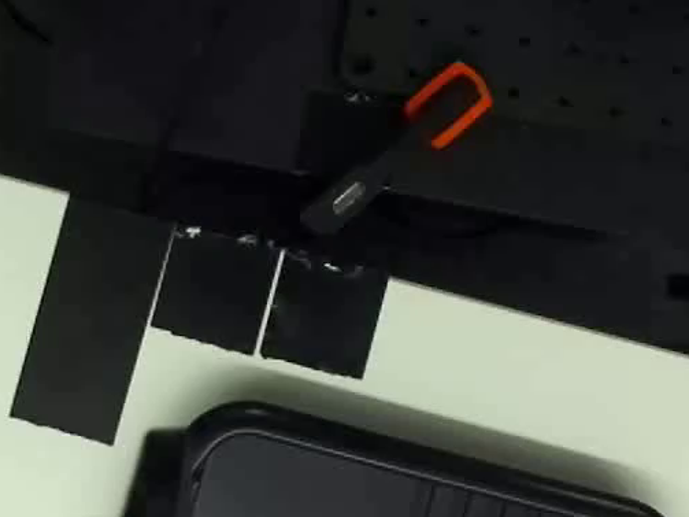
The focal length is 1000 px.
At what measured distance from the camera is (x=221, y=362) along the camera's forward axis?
0.46m

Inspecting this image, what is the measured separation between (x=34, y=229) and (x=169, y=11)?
0.13 m

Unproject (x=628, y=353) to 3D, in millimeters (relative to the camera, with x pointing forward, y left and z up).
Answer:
(483, -132, -45)

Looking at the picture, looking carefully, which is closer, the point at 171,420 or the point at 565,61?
the point at 171,420

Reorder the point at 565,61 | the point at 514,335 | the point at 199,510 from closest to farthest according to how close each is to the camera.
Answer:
1. the point at 199,510
2. the point at 514,335
3. the point at 565,61

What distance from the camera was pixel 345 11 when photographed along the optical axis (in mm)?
500

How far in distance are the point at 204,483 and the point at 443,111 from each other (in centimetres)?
20.9

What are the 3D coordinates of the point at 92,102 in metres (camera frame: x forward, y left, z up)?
(0.495, 0.125, 0.077)

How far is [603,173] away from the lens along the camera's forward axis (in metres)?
0.52

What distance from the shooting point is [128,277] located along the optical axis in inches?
18.04

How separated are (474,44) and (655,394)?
188 millimetres

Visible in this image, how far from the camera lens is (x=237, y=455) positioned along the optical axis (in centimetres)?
45.1

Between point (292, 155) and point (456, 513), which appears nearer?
point (456, 513)

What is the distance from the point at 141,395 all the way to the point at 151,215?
8.3 cm

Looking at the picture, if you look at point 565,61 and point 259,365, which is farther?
point 565,61

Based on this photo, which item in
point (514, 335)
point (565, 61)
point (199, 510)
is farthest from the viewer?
point (565, 61)

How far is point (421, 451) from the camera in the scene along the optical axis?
0.46 m

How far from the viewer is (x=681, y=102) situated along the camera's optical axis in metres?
0.52

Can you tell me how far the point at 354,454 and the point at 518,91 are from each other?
19.6 centimetres

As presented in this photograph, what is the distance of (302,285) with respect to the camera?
1.530 feet

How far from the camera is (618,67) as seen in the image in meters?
0.51

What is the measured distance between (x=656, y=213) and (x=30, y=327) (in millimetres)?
315

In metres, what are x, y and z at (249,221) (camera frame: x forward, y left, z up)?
(0.523, 0.050, 0.019)
